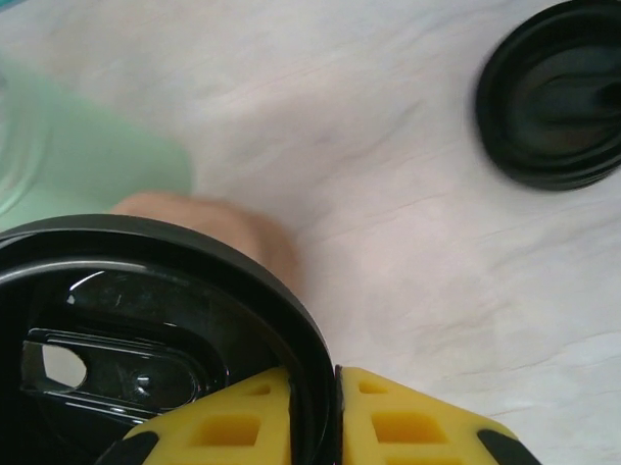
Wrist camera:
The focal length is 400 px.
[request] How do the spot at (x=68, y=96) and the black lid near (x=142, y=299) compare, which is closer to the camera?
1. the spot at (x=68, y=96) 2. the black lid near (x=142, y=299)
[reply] 2.
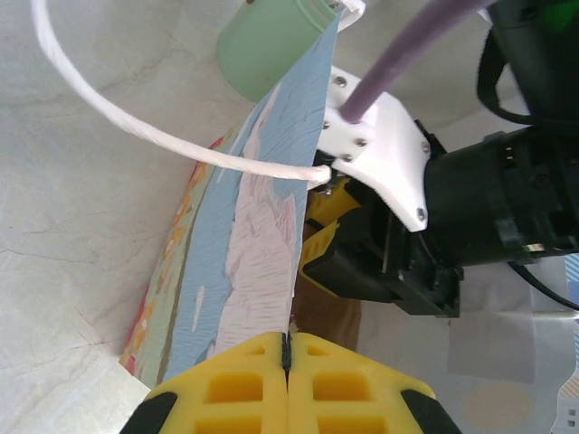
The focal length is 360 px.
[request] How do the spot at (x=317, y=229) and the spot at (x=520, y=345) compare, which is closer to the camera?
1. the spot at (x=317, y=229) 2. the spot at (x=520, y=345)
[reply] 2.
